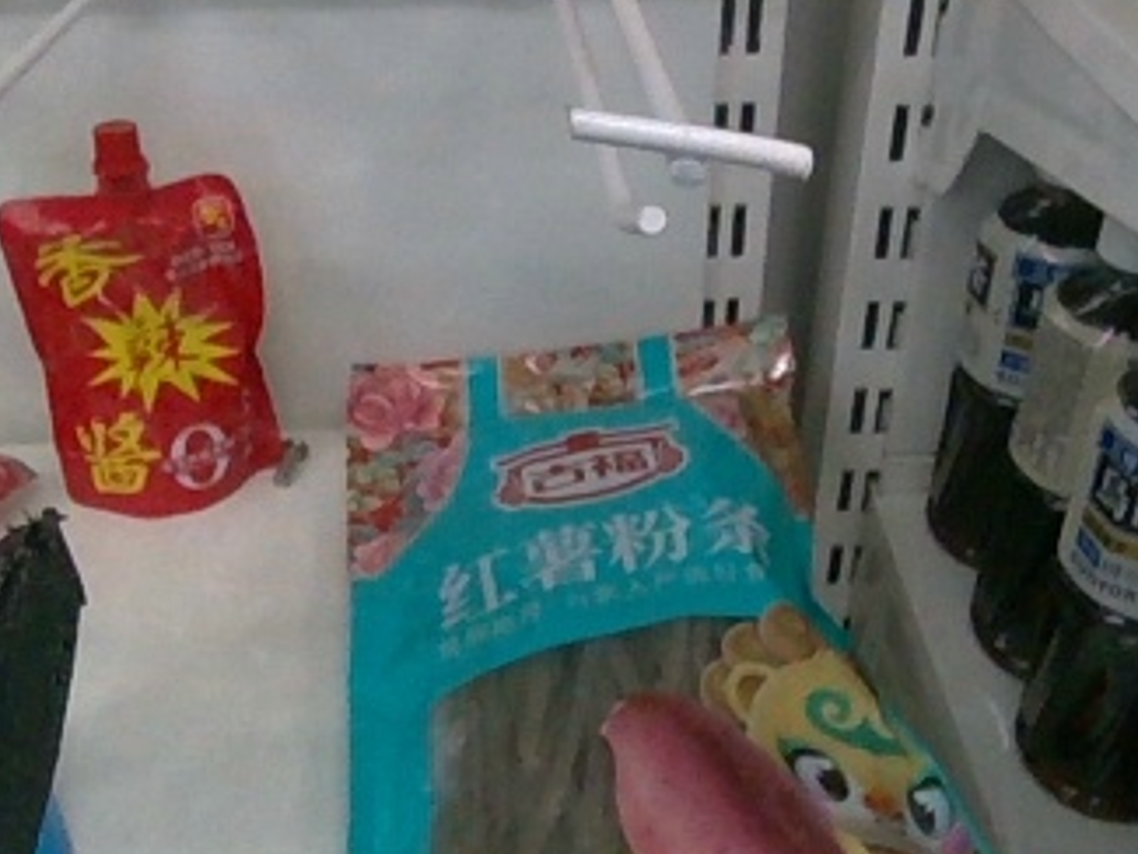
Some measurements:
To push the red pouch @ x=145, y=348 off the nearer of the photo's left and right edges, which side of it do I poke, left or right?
right

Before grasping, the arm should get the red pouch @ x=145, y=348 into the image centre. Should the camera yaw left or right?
left

